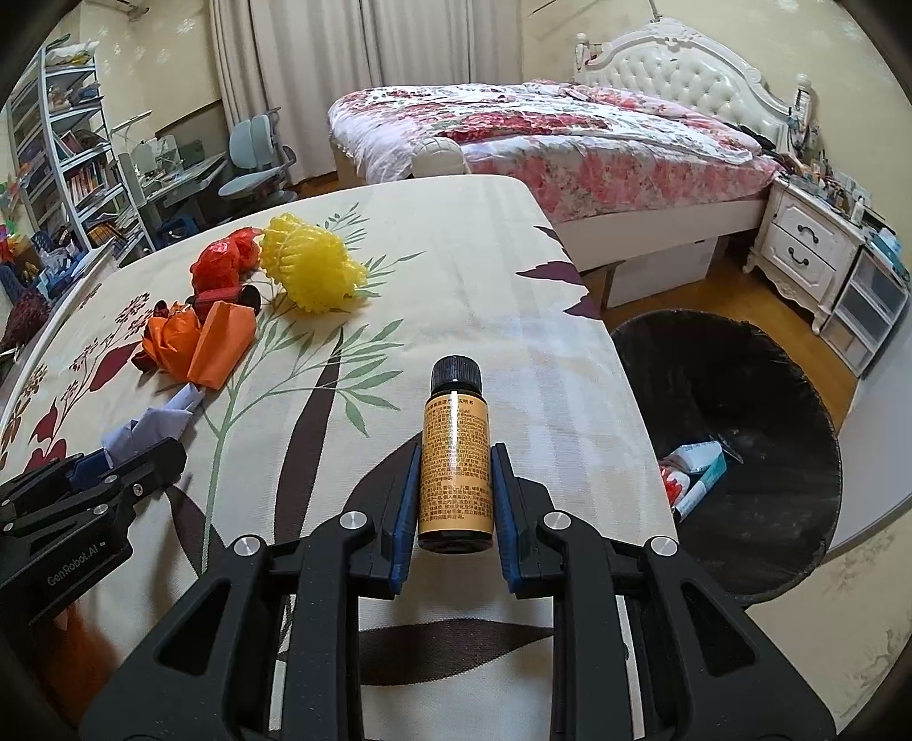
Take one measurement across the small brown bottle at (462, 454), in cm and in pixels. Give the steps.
Actual span ≈ 2.2 cm
Endpoints: (422, 454), (489, 454)
Apparent span = 489 − 422 = 67 px
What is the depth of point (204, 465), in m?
0.137
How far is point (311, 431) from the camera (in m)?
0.149
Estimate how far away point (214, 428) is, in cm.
15.1
